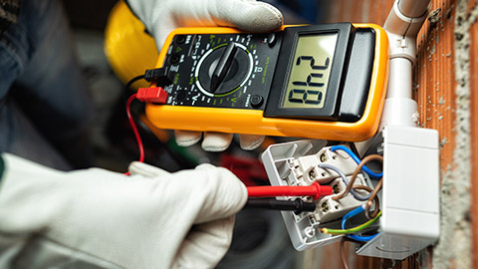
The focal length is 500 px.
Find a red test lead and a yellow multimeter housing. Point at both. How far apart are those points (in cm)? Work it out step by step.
Red test lead: pixel (290, 191), depth ≈ 34.9 cm
Yellow multimeter housing: pixel (275, 81), depth ≈ 39.5 cm
Gap across the image ≈ 8.3 cm
Depth gap = 39.5 - 34.9 = 4.6 cm
Distance = sqrt(gap across the image^2 + depth gap^2) = sqrt(8.3^2 + 4.6^2) = 9.5 cm
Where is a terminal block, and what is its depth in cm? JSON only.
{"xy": [308, 173], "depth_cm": 36.6}
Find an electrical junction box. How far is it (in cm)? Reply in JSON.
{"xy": [395, 193], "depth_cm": 31.3}
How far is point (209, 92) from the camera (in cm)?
40.7
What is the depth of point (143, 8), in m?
0.48
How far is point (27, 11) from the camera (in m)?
0.49
